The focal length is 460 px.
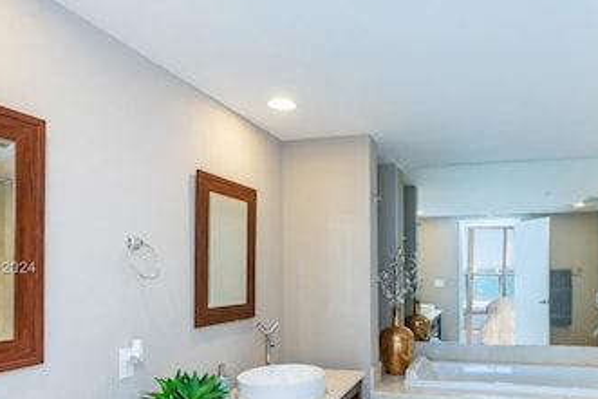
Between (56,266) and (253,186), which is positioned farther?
(253,186)

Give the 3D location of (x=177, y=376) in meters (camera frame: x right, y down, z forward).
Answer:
(-0.44, 0.68, 1.76)

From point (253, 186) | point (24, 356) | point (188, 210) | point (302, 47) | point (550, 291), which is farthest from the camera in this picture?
point (550, 291)

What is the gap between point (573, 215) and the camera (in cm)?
348

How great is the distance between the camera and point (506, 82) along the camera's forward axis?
207 cm

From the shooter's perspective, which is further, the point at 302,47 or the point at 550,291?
the point at 550,291

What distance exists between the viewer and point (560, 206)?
3.52 m

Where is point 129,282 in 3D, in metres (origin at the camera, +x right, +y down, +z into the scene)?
(-0.63, 0.34, 1.91)

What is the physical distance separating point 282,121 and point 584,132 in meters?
1.86

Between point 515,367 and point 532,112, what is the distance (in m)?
1.95

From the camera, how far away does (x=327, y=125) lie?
2856 millimetres

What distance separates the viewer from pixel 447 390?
2760mm

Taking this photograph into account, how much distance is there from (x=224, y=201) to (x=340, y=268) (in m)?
0.88

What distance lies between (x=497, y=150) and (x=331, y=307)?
5.34ft

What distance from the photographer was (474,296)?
11.7 ft

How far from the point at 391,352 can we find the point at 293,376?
1.03 metres

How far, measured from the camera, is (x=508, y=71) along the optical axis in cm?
196

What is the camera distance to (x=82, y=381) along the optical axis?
1669 millimetres

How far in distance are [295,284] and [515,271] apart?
1.85 metres

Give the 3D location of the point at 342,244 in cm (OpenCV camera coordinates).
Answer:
(30, 31, 296)

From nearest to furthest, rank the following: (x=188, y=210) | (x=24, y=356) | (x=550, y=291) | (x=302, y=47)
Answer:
1. (x=24, y=356)
2. (x=302, y=47)
3. (x=188, y=210)
4. (x=550, y=291)

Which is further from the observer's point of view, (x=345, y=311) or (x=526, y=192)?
(x=526, y=192)

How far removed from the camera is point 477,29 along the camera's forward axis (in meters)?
1.67
